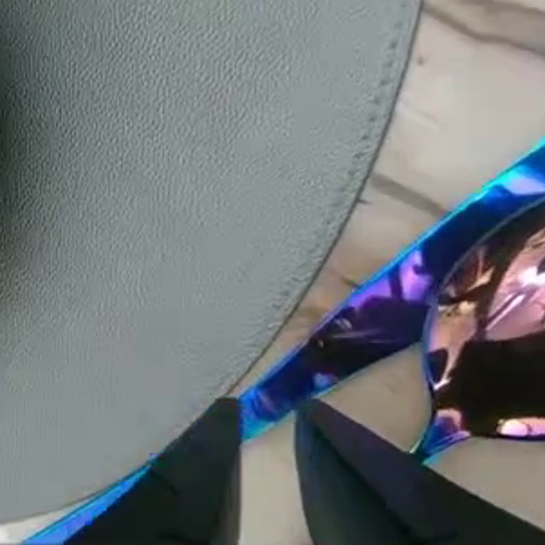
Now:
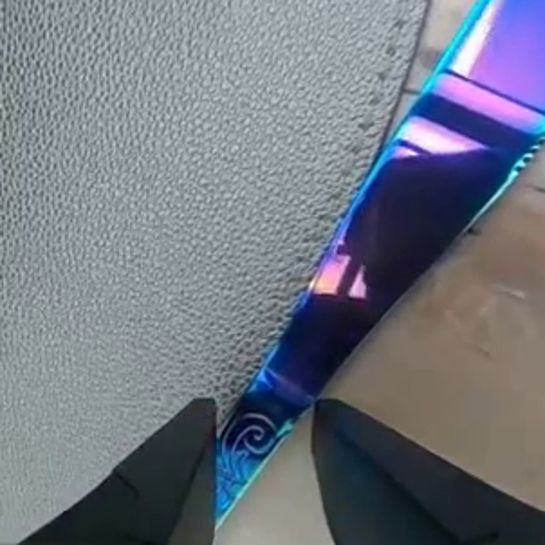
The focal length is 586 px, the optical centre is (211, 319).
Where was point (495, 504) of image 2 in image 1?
on the gripper
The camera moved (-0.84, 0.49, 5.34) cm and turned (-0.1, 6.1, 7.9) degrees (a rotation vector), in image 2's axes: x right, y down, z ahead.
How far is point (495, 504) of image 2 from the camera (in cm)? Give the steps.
Same point in image 1: it moves with the camera, so can't triangulate
Estimated depth ≈ 6.5 cm
